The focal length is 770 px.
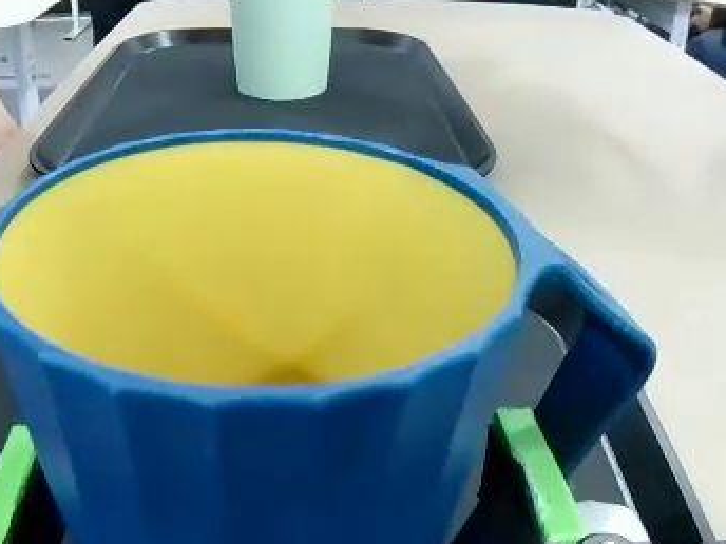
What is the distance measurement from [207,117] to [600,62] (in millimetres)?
398

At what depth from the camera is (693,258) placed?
0.353 meters

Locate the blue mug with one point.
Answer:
[264,380]

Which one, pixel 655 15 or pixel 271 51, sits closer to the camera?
pixel 271 51

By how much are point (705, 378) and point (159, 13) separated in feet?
2.256

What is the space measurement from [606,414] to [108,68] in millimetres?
512

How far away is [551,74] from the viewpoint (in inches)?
24.82

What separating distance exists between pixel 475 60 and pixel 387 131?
21.8cm

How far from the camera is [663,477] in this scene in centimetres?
21.1

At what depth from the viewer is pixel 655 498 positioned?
210 millimetres

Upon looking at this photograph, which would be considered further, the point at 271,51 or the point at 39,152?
the point at 271,51

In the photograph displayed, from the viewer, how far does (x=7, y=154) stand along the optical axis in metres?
0.419

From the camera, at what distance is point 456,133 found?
46.9 cm

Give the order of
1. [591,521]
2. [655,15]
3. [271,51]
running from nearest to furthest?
1. [591,521]
2. [271,51]
3. [655,15]

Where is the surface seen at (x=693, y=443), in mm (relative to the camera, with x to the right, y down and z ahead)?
(114, 59, 242)

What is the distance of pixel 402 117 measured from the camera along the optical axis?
493 millimetres

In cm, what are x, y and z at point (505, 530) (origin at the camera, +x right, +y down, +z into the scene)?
(2.5, 4.4, 12.4)

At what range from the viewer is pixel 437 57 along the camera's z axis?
0.651 metres
